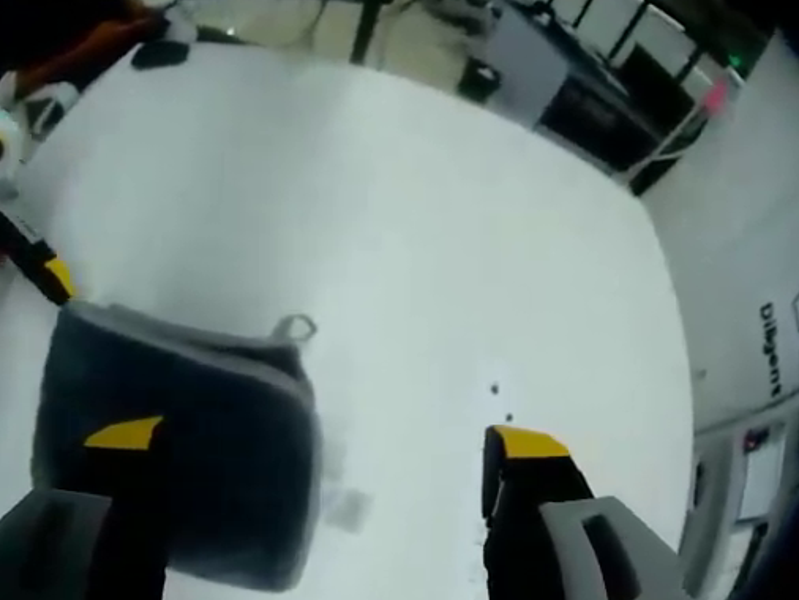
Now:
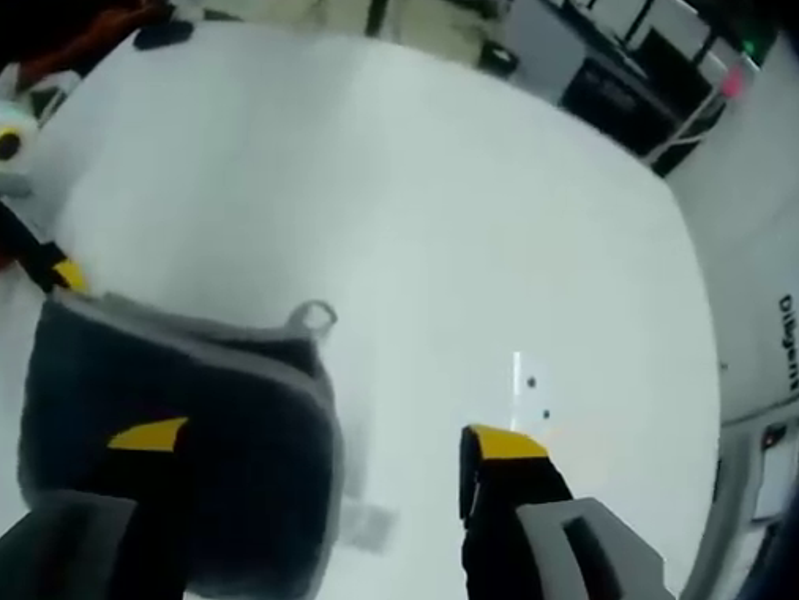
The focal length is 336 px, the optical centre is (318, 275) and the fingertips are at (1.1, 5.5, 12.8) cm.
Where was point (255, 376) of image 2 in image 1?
[243, 378]
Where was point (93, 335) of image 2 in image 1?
[104, 343]
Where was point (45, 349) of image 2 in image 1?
[60, 355]
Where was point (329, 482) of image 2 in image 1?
[309, 472]
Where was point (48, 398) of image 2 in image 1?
[61, 399]
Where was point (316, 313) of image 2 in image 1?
[298, 325]
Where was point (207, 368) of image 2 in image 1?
[201, 371]
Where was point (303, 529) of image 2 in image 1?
[287, 514]
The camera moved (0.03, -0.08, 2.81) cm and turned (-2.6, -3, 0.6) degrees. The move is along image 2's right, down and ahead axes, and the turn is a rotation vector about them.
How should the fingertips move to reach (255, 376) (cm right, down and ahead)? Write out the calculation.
Match in image 1: (243, 378)
Lens distortion: too large to triangulate
Depth ≈ 16.9 cm
Right of the camera ≈ -3.3 cm
Down from the camera ≈ 5.3 cm
From the fingertips = (right, down, depth) - fingertips = (-3.3, 5.3, 16.9) - (1.1, 5.5, 12.8) = (-4.4, -0.2, 4.1) cm
If I closed now, would that point be between the fingertips? no
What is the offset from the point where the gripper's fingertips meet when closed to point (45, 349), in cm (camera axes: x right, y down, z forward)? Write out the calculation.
Match in image 1: (60, 355)
Lens distortion: too large to triangulate
Depth ≈ 14.5 cm
Right of the camera ≈ -16.1 cm
Down from the camera ≈ 4.3 cm
From the fingertips = (right, down, depth) - fingertips = (-16.1, 4.3, 14.5) - (1.1, 5.5, 12.8) = (-17.2, -1.2, 1.7) cm
If I closed now, would that point be between the fingertips? no
